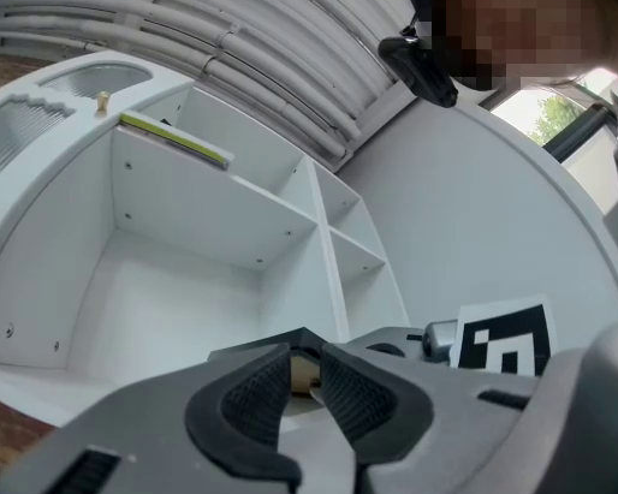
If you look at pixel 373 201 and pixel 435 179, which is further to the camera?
pixel 373 201

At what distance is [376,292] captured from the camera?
1.719 ft

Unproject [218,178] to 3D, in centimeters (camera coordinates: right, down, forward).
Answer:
(-14.1, -10.9, 26.0)

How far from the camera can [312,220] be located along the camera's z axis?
0.360 metres

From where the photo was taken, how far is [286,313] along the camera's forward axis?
13.80 inches

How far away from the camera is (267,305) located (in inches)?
16.44

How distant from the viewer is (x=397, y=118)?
1.249 meters

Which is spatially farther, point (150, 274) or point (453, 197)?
point (453, 197)

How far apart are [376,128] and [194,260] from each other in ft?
4.969

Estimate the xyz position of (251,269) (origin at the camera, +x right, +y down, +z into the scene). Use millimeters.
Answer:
(-157, 62, 483)

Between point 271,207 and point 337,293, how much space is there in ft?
0.624

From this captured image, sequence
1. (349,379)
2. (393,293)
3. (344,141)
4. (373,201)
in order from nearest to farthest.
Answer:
(349,379)
(393,293)
(373,201)
(344,141)

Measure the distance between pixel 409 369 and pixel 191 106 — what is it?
25.70 inches

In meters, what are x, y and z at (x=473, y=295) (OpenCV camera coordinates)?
(0.665, 0.184, 0.574)

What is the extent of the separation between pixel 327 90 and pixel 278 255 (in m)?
1.423

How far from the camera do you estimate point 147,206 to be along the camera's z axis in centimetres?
26.8

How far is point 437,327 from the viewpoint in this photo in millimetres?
104

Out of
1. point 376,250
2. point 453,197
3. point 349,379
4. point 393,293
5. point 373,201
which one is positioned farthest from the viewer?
point 373,201

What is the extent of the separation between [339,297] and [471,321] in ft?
0.688

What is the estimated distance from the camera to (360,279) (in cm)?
58.6

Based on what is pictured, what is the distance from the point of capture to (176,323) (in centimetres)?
29.7

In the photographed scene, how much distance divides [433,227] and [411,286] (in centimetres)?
31.1

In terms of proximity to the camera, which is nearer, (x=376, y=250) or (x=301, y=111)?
(x=376, y=250)
